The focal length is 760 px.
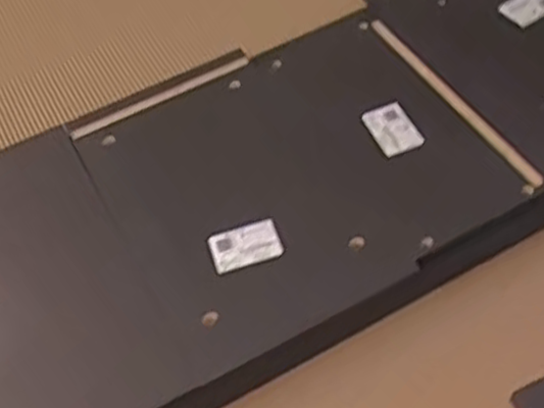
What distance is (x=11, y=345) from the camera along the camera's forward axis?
25.87 inches

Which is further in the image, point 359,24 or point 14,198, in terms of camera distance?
point 359,24

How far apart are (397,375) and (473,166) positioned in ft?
0.88

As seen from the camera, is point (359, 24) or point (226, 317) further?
point (359, 24)

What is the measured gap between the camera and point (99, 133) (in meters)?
0.79

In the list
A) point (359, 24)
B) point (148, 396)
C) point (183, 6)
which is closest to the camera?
point (148, 396)

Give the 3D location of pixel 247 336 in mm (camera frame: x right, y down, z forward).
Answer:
(-21, 114, 657)

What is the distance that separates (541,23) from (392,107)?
0.22 meters

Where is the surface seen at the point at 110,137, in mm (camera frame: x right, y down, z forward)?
(-165, -68, 780)

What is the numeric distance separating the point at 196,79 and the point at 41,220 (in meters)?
0.23

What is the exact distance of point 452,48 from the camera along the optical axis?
34.80 inches

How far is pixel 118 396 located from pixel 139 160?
0.779 ft

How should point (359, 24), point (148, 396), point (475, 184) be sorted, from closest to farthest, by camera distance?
point (148, 396) < point (475, 184) < point (359, 24)

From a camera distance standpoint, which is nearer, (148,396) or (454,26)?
(148,396)

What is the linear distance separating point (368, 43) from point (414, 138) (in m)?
0.12

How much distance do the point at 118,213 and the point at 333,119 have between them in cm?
23.2

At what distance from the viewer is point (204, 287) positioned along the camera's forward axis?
26.73 inches

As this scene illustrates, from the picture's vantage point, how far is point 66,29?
942 mm

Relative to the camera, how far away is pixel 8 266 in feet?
2.28

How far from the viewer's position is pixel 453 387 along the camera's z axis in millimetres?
889

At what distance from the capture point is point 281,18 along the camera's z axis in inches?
36.02

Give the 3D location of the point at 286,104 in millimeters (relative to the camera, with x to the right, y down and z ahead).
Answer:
(15, -103, 789)

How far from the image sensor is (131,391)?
0.65 m
